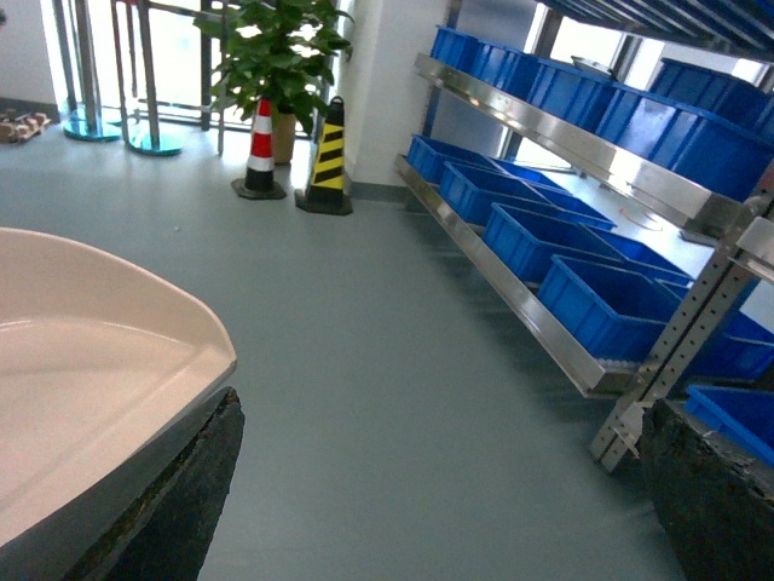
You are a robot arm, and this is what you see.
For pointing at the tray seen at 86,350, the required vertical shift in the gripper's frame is down.
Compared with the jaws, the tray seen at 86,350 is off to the left.
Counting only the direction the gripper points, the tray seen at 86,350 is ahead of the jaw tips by 13.6cm.
